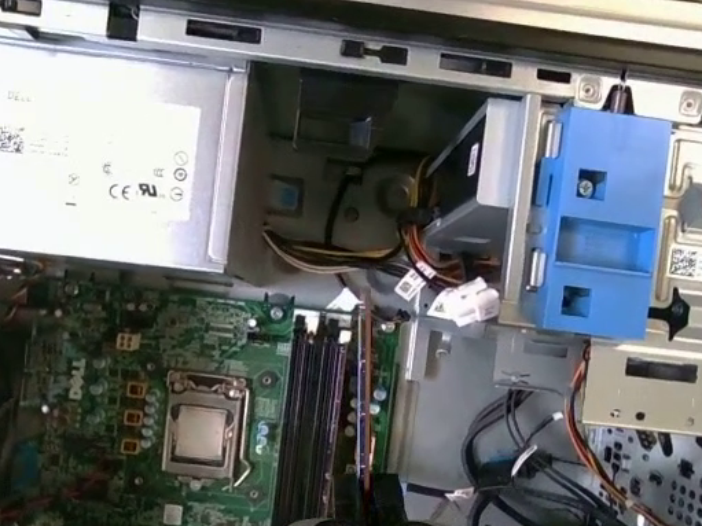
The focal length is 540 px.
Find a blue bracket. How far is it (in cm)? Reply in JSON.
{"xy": [595, 225], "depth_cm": 20.2}
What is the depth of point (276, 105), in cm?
27.4
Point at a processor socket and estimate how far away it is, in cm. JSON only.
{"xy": [202, 433], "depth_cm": 34.6}
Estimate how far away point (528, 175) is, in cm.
20.2
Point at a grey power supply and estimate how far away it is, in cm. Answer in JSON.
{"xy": [61, 150], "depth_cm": 20.3}
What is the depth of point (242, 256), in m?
0.25
